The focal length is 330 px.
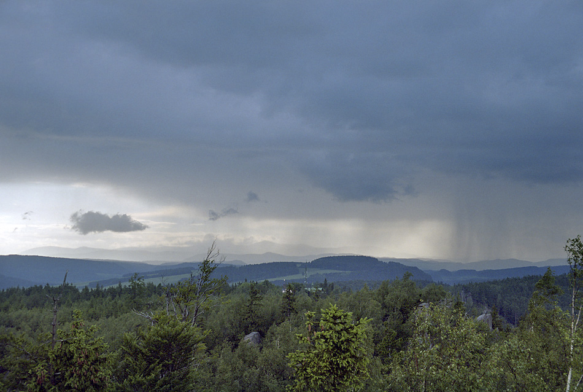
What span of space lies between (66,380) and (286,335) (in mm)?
57409

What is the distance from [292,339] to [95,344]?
4984cm

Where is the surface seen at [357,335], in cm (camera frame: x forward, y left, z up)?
(2473, -491, -1035)

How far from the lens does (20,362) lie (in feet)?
69.3

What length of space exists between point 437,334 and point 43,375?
2622 centimetres

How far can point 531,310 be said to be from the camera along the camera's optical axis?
69.6 metres

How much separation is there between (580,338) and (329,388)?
1644 cm

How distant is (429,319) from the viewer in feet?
74.7

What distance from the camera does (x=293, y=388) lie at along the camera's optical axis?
25.7m

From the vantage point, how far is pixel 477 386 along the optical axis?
20.4m

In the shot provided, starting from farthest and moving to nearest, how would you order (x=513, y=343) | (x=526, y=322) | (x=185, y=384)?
(x=526, y=322)
(x=185, y=384)
(x=513, y=343)

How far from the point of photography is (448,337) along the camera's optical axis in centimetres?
2217

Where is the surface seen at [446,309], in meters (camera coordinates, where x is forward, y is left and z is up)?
(23.91, -11.15, -8.19)

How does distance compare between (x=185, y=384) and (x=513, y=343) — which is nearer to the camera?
(x=513, y=343)

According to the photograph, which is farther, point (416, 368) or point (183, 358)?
point (183, 358)

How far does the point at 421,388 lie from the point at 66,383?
2331 centimetres

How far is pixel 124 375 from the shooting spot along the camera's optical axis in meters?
29.4

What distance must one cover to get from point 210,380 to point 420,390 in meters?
37.0

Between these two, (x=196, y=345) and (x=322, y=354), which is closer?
(x=322, y=354)

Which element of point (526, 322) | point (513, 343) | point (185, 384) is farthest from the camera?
point (526, 322)

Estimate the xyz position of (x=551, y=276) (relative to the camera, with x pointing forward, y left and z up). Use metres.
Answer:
(69.81, -54.63, -16.83)

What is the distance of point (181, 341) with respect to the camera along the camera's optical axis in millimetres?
29578

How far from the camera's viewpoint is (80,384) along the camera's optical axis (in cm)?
2197
